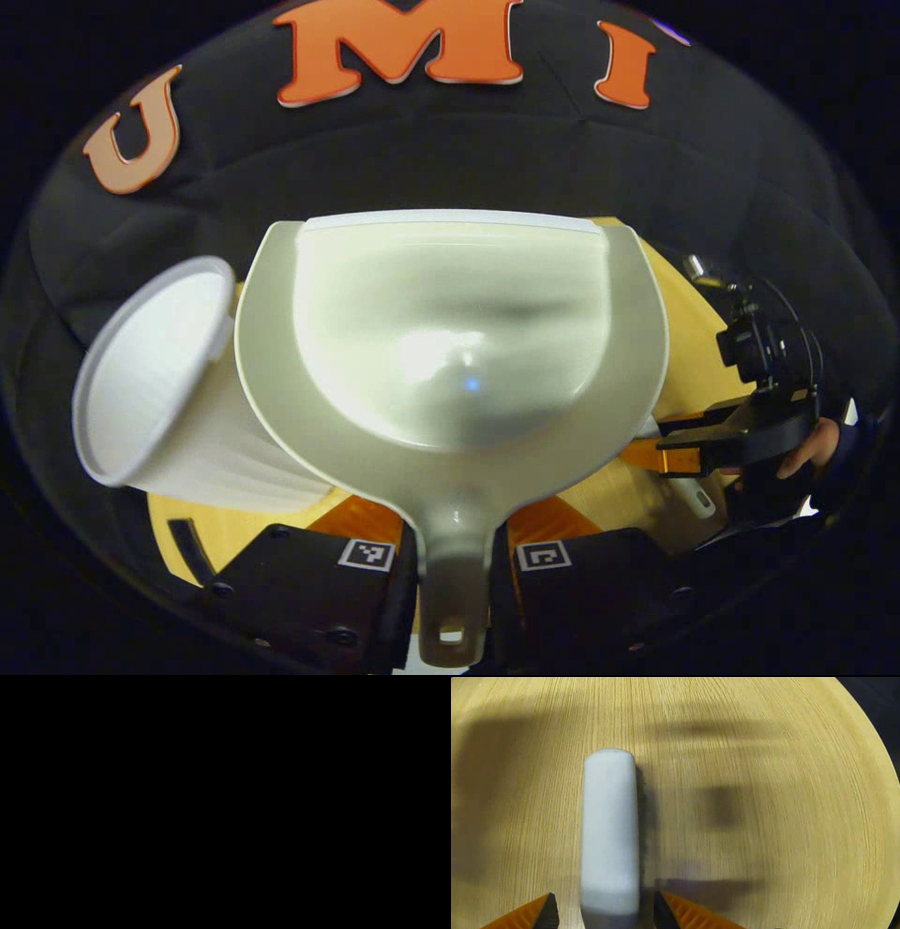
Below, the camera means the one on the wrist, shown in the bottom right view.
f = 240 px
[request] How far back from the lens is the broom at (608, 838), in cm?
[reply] It's 12.4 centimetres away.
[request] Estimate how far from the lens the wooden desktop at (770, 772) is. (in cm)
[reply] 19.0 centimetres from the camera.
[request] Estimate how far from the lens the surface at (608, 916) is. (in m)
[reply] I'd say 0.111 metres.
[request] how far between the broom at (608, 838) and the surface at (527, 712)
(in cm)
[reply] My estimate is 21.4 centimetres.
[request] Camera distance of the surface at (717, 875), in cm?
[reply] Around 16.2 centimetres.
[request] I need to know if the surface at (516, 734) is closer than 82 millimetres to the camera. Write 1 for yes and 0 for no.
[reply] 0
